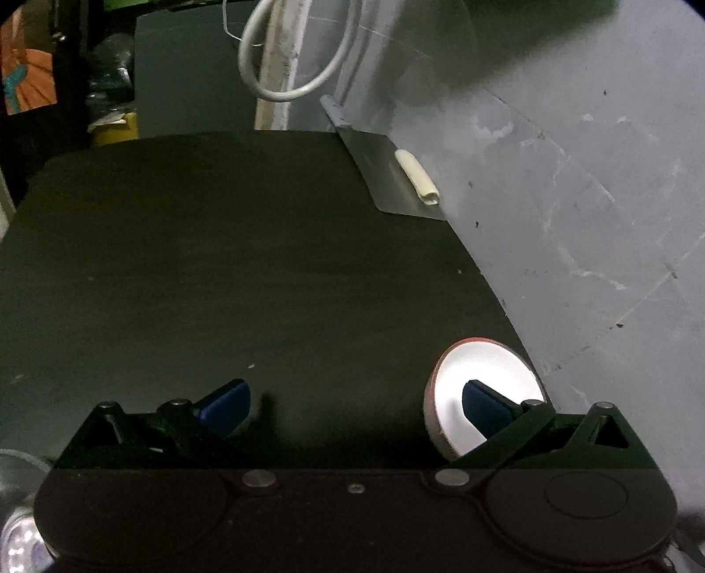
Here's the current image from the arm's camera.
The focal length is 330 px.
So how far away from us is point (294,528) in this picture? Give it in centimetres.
4.4
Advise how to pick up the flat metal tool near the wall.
Grip it by its pale handle and keep clear of the edges of the metal blade.
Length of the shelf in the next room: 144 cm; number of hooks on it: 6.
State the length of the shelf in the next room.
144 cm
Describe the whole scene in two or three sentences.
A gripper hovers over a dark tabletop beside a grey, marble-patterned surface. A white, red-rimmed round dish sits at the right, and a flat metal blade with a pale handle lies farther back. A pale hose loop hangs at the top, with assorted clutter in the dim background.
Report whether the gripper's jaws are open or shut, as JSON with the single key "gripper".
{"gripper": "open"}
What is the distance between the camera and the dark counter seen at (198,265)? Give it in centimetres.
22.2
